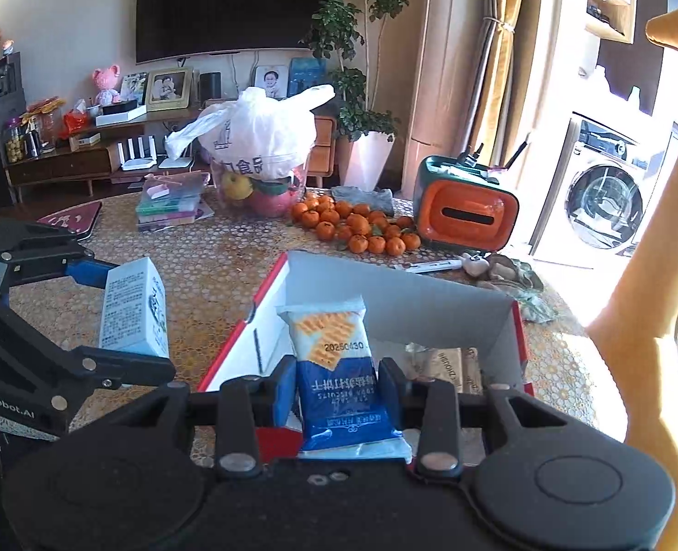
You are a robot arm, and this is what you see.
The segment joining the spot at pixel <414, 250> and the blue cracker packet seen at <336, 374> has a length of 507 mm.
The camera's distance to the blue cracker packet seen at <336, 374> comes out to 145 mm.
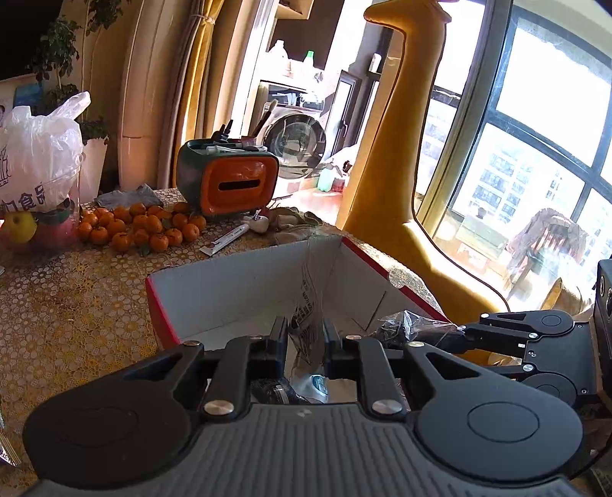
The segment joining the white tube seen at <228, 239> and the orange-and-green holder seen at <233, 184> has a length of 121 mm.
The camera's distance to the orange-and-green holder seen at <233, 184> comes out to 558 mm.
